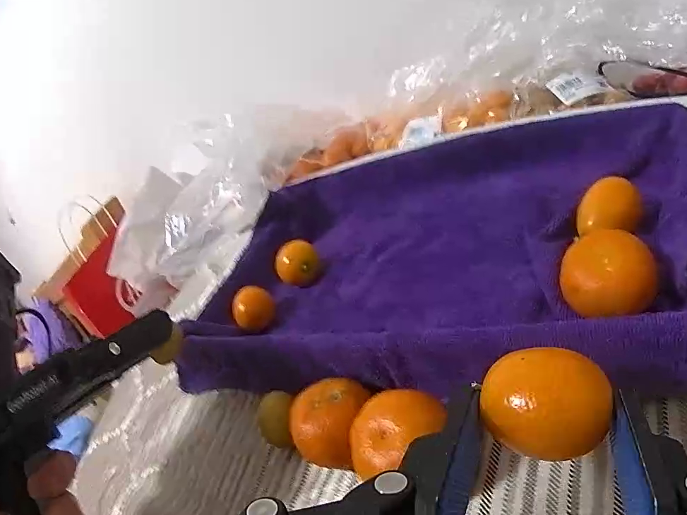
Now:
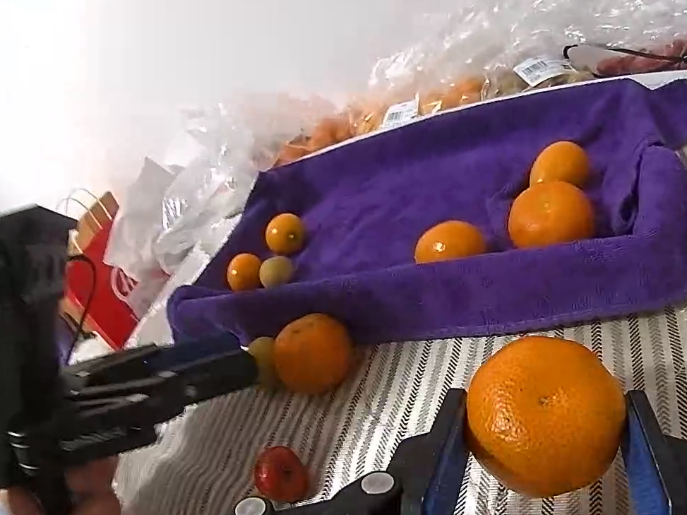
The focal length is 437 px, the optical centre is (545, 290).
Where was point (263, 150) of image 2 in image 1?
[273, 165]
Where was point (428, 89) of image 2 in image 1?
[452, 103]
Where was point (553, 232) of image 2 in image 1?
[615, 293]
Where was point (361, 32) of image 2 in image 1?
[380, 40]
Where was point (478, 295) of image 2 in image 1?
hidden
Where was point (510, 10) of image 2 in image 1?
[541, 21]
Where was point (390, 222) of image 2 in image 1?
[414, 257]
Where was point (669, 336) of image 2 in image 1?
out of view
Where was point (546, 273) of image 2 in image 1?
[613, 348]
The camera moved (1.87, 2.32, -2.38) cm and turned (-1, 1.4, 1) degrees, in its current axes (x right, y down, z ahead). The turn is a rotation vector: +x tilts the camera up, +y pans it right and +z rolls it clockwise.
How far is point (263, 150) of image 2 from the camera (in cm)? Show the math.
Same point in image 1: (273, 165)
Lens distortion: too large to triangulate
Depth by eye ≈ 38.6 cm
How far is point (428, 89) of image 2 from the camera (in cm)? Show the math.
Same point in image 1: (452, 103)
Lens distortion: too large to triangulate
Depth by eye ≈ 41.6 cm
